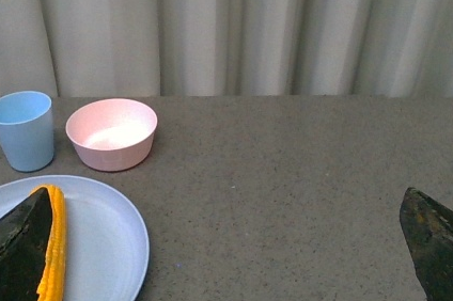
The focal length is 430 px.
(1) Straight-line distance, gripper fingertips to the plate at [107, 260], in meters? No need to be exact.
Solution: 0.34
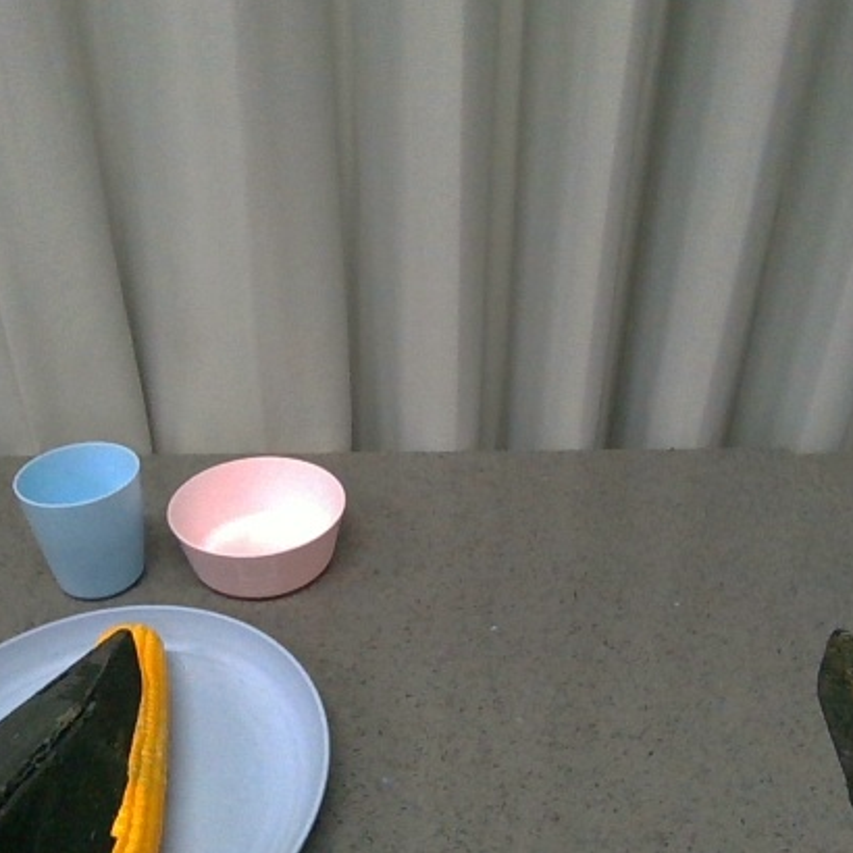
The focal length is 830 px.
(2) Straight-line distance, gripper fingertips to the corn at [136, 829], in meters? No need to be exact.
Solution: 0.31
